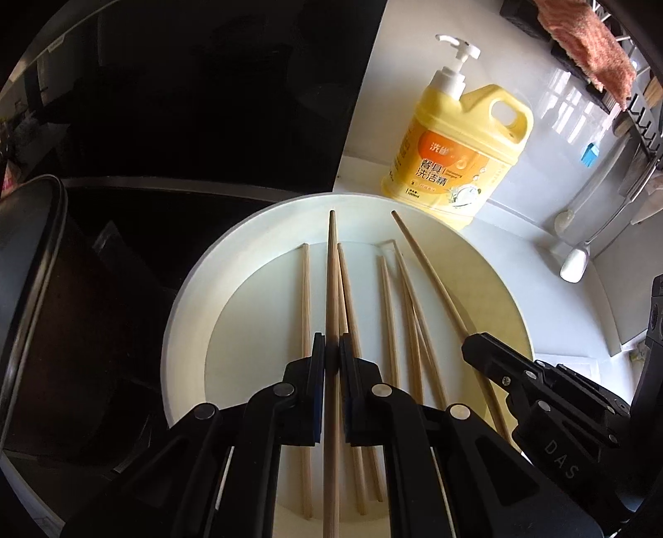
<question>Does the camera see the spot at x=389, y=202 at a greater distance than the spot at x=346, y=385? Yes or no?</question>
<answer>yes</answer>
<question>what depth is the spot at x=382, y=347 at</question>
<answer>Approximately 20.7 cm.</answer>
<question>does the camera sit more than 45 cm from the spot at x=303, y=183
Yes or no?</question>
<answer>no</answer>
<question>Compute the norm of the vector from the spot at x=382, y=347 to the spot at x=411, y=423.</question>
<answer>It comes to 14.8 cm.</answer>
